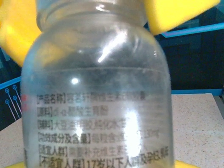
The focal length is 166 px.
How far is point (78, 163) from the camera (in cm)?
4.6
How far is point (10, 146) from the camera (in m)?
0.50
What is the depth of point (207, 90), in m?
0.61
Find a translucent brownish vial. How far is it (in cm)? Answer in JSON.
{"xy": [97, 128], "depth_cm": 4.7}
